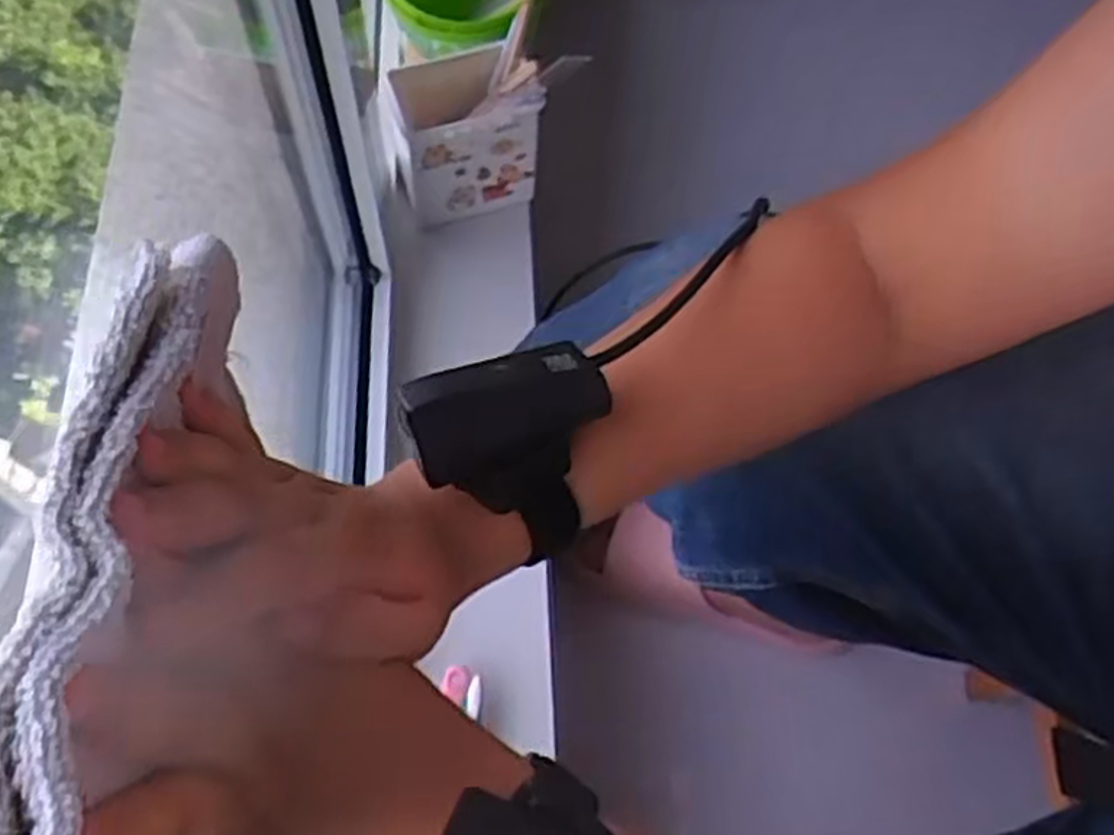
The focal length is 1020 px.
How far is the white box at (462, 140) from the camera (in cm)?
81.6
